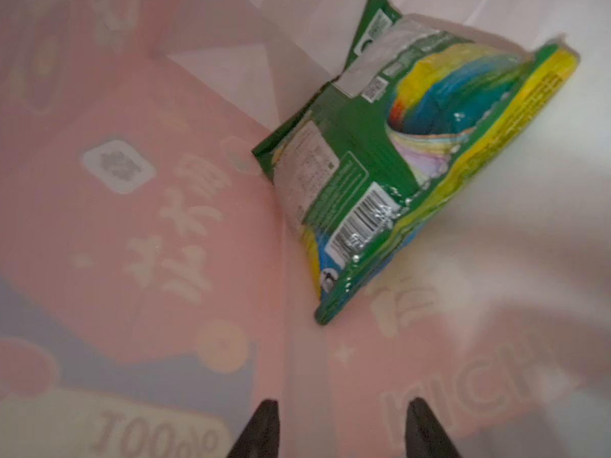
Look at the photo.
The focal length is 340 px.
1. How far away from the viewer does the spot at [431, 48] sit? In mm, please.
157 millimetres.
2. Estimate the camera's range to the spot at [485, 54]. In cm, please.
13.8 centimetres from the camera.
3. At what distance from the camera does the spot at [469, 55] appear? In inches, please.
Approximately 5.6 inches.
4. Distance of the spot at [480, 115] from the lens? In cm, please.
Estimated at 12.5 centimetres.
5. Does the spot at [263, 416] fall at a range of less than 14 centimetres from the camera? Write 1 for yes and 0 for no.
1
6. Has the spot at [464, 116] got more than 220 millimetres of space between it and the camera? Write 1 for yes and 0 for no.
0
